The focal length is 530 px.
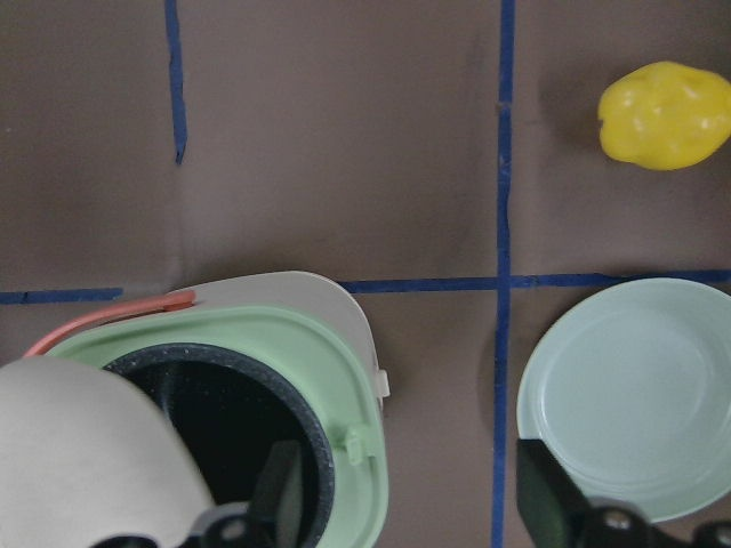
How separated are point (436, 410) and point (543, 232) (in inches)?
6.52

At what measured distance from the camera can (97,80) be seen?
1.293 ft

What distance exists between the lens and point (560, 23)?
378 millimetres

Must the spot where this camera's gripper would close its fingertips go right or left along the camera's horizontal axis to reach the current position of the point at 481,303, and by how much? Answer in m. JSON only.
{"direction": "right", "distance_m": 0.075}

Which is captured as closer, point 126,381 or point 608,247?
point 126,381

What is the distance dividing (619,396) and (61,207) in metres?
0.46

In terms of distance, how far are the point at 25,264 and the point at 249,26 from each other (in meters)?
0.26

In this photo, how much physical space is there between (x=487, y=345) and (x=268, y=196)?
0.21 m

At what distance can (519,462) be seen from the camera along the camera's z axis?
0.14m

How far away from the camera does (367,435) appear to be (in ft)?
0.83

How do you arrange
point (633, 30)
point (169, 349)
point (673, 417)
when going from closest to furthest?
point (169, 349) → point (633, 30) → point (673, 417)

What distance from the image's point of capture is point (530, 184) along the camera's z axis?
0.40 m

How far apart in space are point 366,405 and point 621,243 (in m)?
0.26

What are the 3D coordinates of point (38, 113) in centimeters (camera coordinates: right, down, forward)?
(-25.4, -11.9, 39.9)

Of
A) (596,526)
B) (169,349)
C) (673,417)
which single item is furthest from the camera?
(673,417)

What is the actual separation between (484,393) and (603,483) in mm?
121

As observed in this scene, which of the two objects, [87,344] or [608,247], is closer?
[87,344]

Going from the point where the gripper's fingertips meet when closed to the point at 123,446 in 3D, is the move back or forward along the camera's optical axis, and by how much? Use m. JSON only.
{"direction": "forward", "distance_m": 0.061}

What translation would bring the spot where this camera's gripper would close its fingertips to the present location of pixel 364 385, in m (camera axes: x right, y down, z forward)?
(-0.014, -0.004, 0.098)

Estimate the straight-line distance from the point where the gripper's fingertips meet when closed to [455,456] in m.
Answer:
0.30

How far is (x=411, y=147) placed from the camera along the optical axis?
1.300 ft

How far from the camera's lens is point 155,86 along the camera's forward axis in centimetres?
39.4

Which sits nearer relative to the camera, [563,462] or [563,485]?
[563,485]

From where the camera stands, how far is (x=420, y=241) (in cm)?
40.8

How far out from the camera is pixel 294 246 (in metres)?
0.41

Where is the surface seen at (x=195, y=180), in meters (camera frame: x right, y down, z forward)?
(-0.135, -0.069, 0.405)

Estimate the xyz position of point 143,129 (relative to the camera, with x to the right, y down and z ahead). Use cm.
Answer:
(-17.3, -10.7, 39.9)
